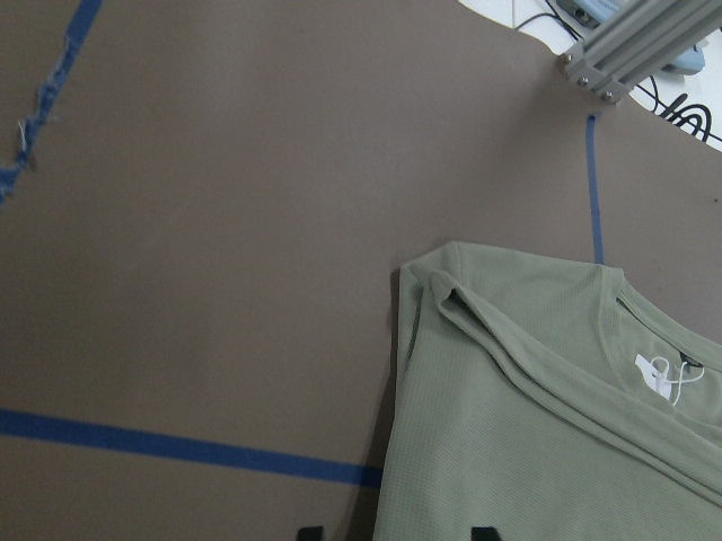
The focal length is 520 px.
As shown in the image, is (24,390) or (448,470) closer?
(24,390)

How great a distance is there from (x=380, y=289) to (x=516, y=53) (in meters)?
0.29

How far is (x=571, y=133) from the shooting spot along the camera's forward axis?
469 mm

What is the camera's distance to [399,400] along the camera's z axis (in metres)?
0.30

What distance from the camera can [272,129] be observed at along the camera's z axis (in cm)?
32.5

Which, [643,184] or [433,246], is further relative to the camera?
[643,184]

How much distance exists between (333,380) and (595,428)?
0.19 m

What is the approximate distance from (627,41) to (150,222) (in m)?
0.42

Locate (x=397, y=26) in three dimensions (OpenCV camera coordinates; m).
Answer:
(0.028, -0.195, 0.413)

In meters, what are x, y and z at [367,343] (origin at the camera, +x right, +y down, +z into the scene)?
(0.003, 0.040, 0.303)

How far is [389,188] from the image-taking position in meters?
0.35

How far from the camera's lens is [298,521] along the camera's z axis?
25.3 cm

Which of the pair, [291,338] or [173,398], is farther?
[291,338]

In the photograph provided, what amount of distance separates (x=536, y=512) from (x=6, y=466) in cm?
27.4

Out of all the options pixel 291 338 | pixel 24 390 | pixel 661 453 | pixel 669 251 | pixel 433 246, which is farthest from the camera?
pixel 669 251

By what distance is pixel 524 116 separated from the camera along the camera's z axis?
44.6 centimetres

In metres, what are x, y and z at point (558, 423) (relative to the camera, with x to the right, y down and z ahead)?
(0.130, 0.098, 0.345)

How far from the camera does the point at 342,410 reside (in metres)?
0.28

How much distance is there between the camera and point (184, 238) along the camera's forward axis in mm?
275

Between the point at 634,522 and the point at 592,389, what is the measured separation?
0.289ft

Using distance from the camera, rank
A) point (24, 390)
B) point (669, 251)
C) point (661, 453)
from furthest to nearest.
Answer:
point (669, 251)
point (661, 453)
point (24, 390)

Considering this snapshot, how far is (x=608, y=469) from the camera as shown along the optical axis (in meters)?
0.35

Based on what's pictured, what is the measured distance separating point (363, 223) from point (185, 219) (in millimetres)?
108
